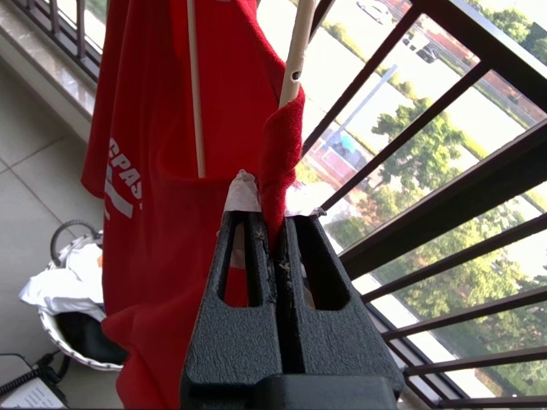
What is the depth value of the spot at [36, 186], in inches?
48.6 inches.

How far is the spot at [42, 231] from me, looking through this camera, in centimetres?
117.2 centimetres.

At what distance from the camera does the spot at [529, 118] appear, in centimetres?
59.8 centimetres.

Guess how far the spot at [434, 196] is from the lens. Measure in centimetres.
71.2 centimetres.

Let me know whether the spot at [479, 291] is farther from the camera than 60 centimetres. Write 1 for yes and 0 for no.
1

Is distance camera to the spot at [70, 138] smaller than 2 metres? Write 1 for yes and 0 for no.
1

